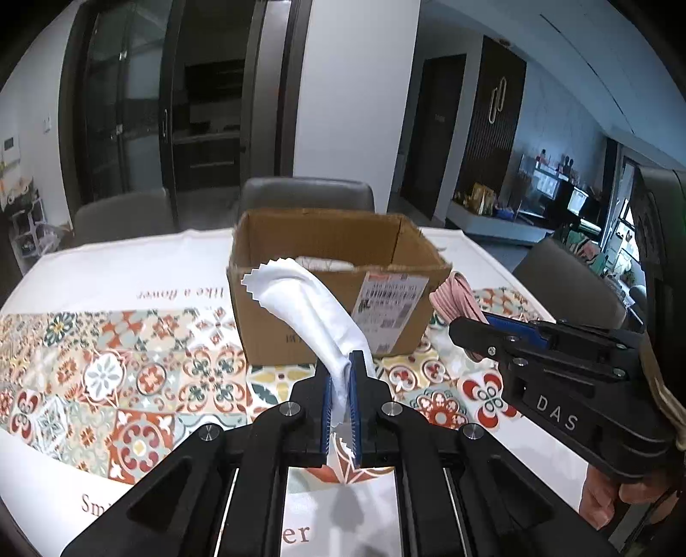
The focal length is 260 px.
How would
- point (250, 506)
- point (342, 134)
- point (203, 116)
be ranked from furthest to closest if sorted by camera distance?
point (203, 116) > point (342, 134) > point (250, 506)

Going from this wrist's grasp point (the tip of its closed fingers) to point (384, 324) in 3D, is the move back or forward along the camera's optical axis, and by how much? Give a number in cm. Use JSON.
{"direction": "forward", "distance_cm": 16.9}

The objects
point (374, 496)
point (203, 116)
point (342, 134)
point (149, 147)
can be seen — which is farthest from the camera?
point (203, 116)

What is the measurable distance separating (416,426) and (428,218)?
3.164m

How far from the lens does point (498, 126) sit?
1.935 metres

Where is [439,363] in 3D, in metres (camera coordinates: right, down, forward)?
(0.143, 0.103, 0.351)

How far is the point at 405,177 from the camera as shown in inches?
133.06

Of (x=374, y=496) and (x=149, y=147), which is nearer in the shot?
(x=374, y=496)

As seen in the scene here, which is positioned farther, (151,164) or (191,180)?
(191,180)

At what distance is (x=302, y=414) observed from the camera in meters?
0.073

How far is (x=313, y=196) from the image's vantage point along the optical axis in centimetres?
66.2

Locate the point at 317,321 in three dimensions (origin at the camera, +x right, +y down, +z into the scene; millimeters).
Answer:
(-11, 15, 128)

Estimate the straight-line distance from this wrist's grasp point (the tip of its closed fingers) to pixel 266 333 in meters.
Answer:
0.165

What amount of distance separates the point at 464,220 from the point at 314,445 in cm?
257.5

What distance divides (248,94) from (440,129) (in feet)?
7.388

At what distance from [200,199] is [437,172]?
108.12 inches

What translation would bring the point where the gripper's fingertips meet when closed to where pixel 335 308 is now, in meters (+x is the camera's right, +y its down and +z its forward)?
(-0.002, -0.026, 0.000)

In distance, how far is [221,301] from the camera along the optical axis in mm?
402

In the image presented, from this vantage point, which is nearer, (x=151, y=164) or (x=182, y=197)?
(x=151, y=164)

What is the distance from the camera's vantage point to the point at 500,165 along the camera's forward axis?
7.328 feet

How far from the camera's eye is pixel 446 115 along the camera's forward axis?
2270mm

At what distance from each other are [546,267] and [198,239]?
2.910 ft

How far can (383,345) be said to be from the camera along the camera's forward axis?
12.84 inches

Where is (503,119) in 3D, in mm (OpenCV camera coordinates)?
(1677, -1763, 1885)

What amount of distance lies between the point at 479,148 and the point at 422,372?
2.670 m

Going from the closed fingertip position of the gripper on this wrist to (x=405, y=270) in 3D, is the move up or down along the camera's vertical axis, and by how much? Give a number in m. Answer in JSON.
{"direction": "up", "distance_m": 0.055}

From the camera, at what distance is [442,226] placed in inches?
103.81
